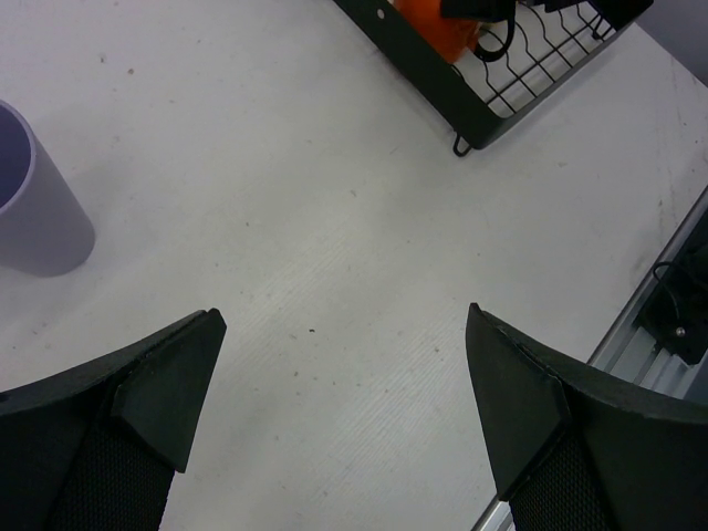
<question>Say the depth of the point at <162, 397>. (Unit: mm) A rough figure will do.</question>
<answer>109 millimetres</answer>
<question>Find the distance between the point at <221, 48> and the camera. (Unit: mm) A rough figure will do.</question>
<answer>415 millimetres</answer>
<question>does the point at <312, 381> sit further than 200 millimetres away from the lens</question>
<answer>Yes</answer>
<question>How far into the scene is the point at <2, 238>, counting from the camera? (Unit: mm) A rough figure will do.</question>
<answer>236 millimetres</answer>
